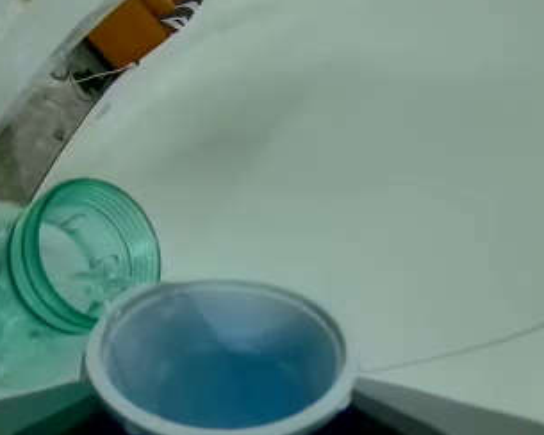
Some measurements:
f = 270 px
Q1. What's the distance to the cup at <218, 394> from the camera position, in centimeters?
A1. 9.5 cm

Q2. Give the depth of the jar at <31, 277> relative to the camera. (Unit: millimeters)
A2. 75 mm

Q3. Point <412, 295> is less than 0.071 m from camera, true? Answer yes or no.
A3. no

